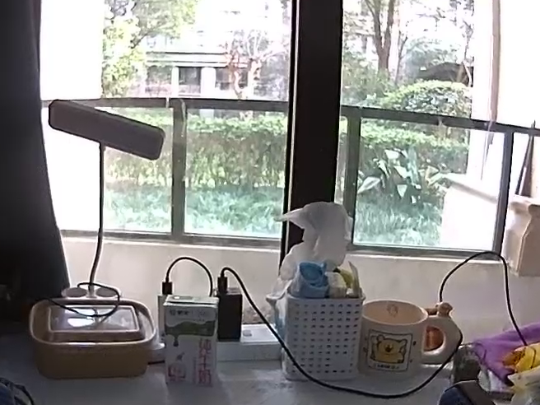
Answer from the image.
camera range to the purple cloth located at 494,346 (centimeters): 64
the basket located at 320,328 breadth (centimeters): 10
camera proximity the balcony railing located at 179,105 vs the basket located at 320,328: basket
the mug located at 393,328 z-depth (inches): 24
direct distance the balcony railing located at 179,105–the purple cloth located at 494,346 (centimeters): 174
